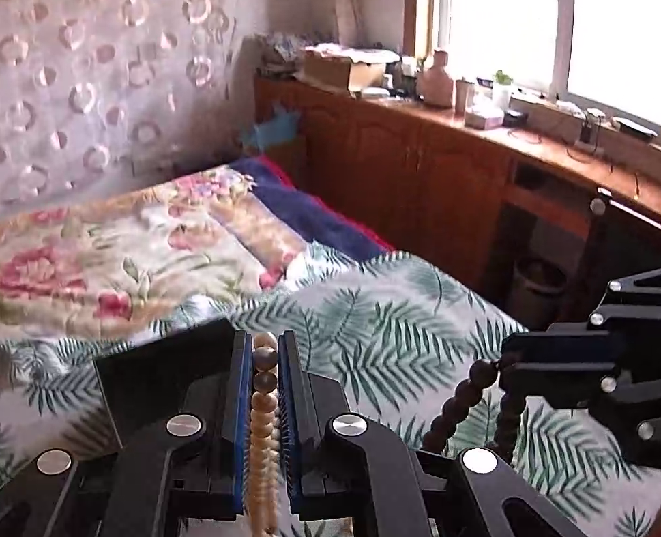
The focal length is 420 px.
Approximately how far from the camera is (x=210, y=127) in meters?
2.097

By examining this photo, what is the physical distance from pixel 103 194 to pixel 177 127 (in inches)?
20.75

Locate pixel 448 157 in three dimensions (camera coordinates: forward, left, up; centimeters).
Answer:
(145.6, -43.9, 39.4)

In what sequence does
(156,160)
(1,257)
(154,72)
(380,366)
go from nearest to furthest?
(380,366), (1,257), (154,72), (156,160)

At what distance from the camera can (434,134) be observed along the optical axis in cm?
146.0

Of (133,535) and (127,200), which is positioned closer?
(133,535)

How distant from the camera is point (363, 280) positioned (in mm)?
533

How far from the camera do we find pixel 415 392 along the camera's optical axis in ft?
1.283

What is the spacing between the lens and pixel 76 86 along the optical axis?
1557 mm

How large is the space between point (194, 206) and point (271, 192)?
266 mm

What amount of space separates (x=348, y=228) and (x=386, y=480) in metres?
1.146

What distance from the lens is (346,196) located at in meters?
1.937

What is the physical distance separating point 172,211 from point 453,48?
1400 millimetres

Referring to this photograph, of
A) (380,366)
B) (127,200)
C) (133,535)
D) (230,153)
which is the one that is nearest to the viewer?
(133,535)

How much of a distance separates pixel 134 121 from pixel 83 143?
0.282 metres

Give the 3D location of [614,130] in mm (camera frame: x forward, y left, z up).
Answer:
(1230, -1072, 469)

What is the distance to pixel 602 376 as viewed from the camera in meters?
0.146

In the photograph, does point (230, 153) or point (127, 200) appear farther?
point (230, 153)

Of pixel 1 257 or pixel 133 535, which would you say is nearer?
pixel 133 535

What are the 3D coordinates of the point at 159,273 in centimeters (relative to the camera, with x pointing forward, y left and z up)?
(98.3, 42.1, -1.7)

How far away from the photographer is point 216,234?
1.157 metres

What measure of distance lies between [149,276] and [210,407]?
38.21 inches

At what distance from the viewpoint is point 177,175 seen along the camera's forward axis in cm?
211.9
